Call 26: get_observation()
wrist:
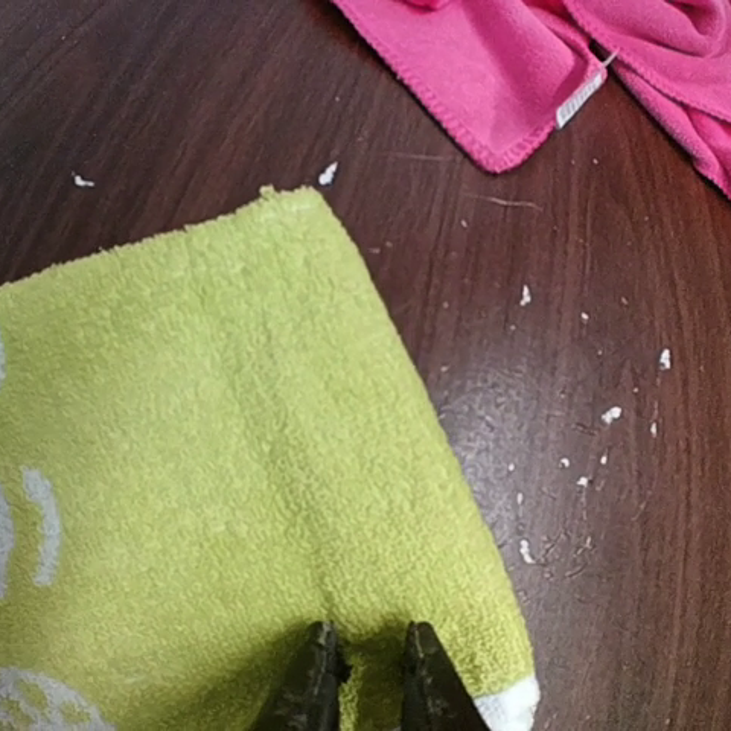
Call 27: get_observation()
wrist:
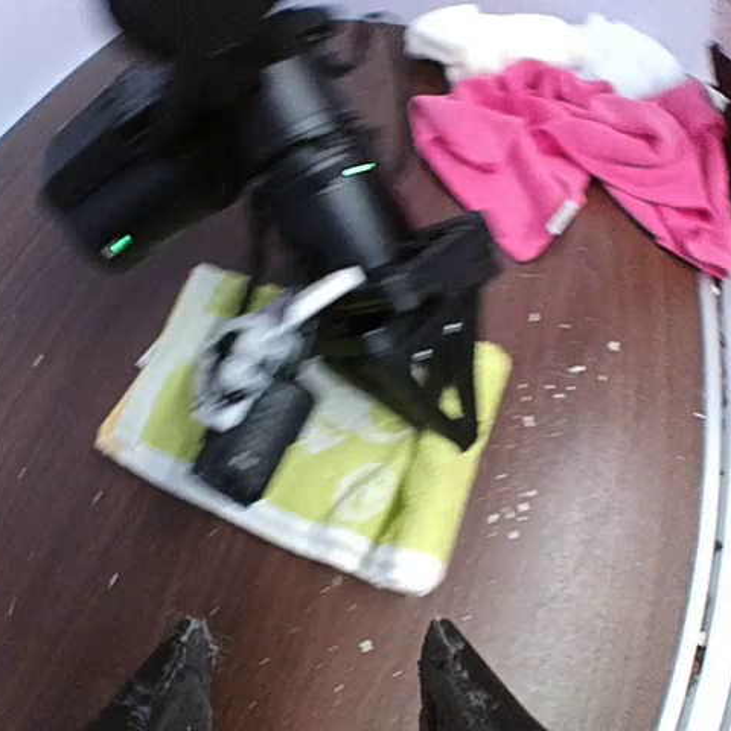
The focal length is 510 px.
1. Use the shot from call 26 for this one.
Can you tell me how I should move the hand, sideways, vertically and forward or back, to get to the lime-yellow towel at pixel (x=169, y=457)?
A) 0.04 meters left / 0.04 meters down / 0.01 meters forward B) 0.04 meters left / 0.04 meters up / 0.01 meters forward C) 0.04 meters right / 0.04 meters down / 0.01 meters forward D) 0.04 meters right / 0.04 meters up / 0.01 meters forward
B
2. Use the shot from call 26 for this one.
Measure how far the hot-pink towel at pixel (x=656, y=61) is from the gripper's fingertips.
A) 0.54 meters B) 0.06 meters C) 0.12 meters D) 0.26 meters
D
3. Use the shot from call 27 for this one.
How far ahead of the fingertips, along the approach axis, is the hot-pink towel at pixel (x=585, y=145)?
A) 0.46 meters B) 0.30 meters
B
